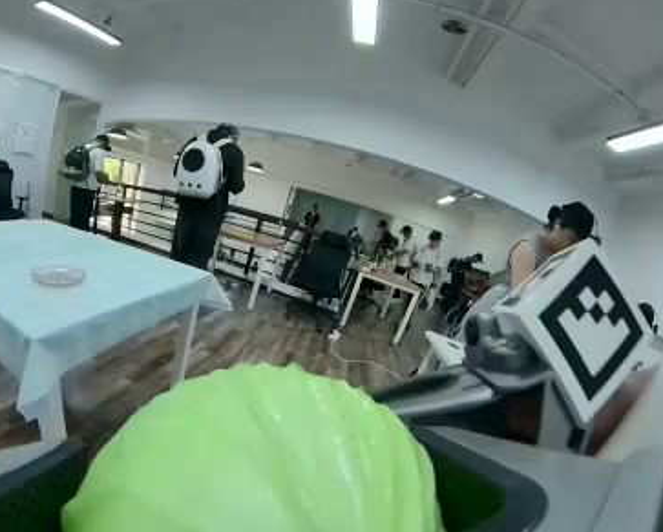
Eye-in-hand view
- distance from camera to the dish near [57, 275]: 515 mm
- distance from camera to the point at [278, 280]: 4190 mm
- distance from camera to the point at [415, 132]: 3697 mm
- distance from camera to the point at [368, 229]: 5669 mm
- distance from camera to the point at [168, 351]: 1540 mm
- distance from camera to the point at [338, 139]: 3761 mm
